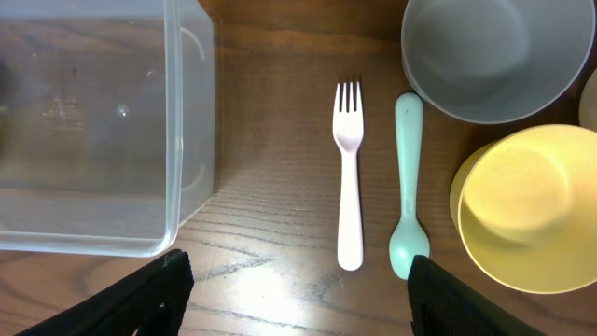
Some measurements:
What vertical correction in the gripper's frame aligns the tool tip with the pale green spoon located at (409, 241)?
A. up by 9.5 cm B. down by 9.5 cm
B.

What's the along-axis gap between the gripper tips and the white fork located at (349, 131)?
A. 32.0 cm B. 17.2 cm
B.

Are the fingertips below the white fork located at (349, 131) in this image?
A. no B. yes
B.

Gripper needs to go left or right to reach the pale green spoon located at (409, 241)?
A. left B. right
B.

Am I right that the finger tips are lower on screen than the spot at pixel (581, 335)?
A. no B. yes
A.

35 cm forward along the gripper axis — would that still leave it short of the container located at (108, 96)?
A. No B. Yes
A.

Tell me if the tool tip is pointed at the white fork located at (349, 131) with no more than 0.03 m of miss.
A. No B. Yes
A.

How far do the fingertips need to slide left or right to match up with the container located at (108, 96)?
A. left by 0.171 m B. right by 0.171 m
A.

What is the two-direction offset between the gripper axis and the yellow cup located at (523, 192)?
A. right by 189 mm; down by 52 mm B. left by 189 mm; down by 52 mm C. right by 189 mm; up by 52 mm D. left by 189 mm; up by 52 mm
A.

